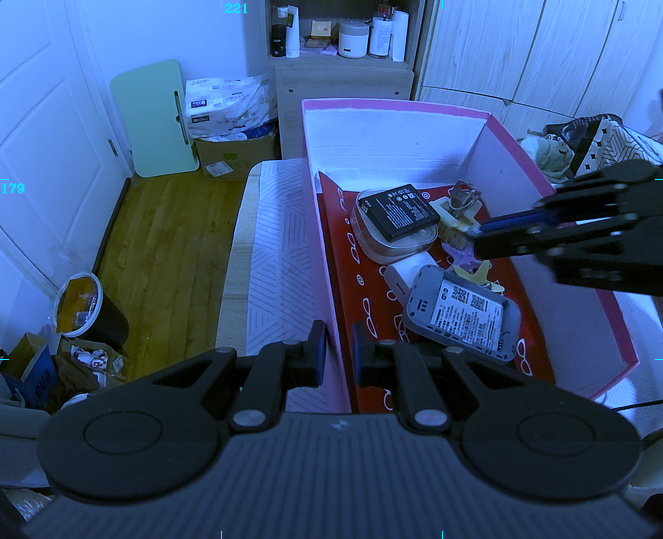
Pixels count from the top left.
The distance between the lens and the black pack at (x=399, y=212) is 0.281 m.
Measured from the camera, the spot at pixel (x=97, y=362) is 0.740 m away.
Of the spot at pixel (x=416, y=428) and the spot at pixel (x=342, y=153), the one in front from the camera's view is the spot at pixel (x=416, y=428).
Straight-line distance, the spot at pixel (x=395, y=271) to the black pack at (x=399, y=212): 0.059 m.
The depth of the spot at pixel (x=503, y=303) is 0.244 m.
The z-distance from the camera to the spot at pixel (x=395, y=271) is 0.257 m.
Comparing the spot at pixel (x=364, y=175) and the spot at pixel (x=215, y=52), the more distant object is the spot at pixel (x=215, y=52).
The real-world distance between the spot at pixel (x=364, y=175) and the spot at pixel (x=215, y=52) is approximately 1.180 m.
